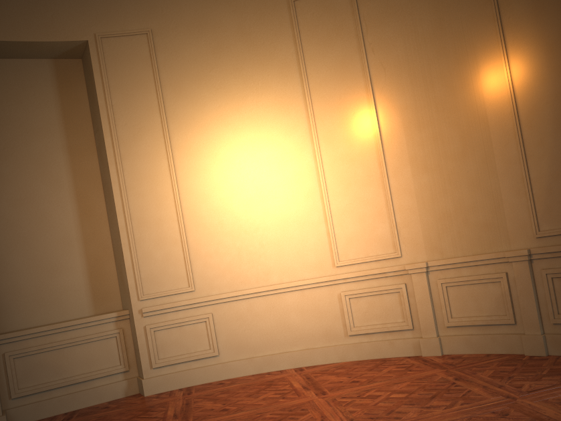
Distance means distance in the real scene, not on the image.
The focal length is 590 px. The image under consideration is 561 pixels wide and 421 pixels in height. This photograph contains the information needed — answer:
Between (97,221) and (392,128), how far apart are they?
11.0 ft

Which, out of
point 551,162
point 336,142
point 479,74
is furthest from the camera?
point 336,142

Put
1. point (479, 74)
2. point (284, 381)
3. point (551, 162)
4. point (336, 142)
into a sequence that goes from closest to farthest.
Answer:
1. point (551, 162)
2. point (479, 74)
3. point (284, 381)
4. point (336, 142)

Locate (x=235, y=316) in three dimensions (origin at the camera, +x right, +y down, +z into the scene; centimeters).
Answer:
(-47, 112, 624)

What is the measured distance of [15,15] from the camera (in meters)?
6.13

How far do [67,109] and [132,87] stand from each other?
2.81 ft

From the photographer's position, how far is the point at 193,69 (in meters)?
6.44

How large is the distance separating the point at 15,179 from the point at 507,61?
16.2 feet

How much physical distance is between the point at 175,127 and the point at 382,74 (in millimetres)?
2237

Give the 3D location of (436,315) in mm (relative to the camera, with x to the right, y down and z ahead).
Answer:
(1482, 994, 5520)

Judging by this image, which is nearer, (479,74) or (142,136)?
(479,74)

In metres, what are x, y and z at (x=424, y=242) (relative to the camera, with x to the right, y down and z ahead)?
(1.37, 0.30, 5.56)

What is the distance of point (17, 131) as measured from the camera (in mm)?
6424

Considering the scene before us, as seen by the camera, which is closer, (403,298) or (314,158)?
(403,298)

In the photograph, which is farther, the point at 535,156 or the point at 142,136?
the point at 142,136

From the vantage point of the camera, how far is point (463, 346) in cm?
533

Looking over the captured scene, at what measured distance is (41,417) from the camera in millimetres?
5837

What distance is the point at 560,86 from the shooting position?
14.6 ft

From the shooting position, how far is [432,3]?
17.7 ft

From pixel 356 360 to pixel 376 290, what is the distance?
75 centimetres

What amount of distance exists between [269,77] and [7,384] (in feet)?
13.1

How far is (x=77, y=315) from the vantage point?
252 inches

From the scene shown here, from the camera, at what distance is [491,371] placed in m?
4.55
